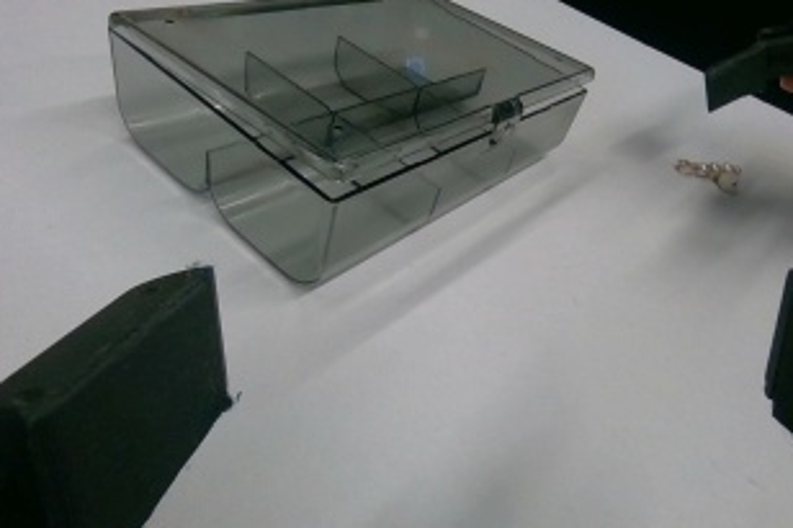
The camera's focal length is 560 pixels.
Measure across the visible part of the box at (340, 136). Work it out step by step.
Actual size ~ 20.5 cm
Endpoints: (147, 152), (576, 117)
Apparent size = sqrt((576 - 147)**2 + (152 - 117)**2) = 430 px
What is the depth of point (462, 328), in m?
0.207
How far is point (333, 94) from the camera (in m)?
0.303
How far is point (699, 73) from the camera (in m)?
0.527
